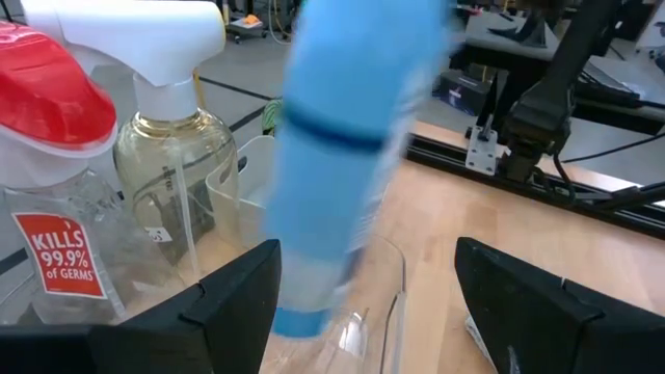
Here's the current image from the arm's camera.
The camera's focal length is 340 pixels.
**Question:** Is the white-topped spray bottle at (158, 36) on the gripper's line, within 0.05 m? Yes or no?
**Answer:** No.

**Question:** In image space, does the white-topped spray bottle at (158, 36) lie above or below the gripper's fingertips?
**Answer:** Above.

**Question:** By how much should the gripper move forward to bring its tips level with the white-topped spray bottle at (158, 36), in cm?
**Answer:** 8.6 cm.

